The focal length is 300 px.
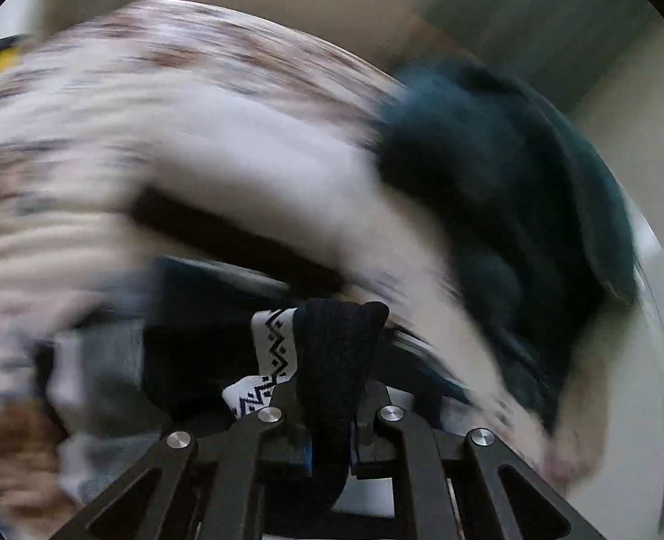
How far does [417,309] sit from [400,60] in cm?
131.3

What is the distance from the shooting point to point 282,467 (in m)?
0.063

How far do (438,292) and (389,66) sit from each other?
4.166 ft

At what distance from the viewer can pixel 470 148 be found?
1.734 feet

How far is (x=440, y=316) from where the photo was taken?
49.7 centimetres

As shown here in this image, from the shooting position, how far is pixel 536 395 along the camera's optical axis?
0.531 m

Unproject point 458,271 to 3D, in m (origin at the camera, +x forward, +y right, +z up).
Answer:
(0.535, 0.246, -0.002)

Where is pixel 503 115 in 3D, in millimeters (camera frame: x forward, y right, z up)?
(565, 424, 386)

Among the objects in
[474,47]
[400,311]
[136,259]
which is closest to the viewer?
[136,259]

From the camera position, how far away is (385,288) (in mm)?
478

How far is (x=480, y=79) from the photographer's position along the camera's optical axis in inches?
25.44

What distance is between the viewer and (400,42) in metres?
1.083

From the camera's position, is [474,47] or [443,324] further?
[474,47]

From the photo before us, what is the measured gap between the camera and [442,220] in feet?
1.881

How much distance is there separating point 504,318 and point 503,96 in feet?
1.888

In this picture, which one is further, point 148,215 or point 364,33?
point 364,33

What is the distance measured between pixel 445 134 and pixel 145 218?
564mm
